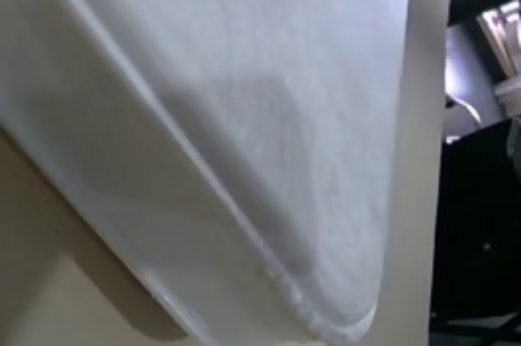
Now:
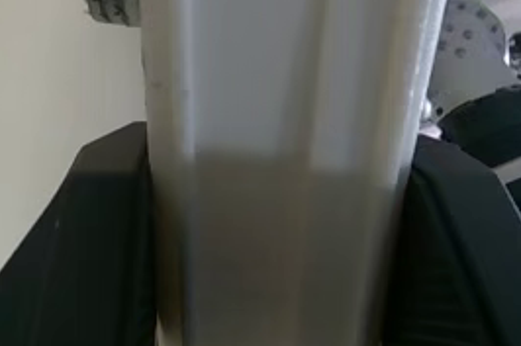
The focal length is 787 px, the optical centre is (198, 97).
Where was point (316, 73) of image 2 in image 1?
moved
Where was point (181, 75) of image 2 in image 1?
moved
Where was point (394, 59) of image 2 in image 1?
moved
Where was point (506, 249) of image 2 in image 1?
on the gripper
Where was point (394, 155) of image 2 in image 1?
moved
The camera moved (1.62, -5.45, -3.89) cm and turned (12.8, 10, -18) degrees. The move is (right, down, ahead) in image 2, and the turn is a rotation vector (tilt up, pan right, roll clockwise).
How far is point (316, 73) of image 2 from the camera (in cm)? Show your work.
Same point in image 1: it moved, so can't triangulate
Depth ≈ 6.8 cm
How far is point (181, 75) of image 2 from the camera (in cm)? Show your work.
Same point in image 1: it moved, so can't triangulate
Depth ≈ 6.9 cm
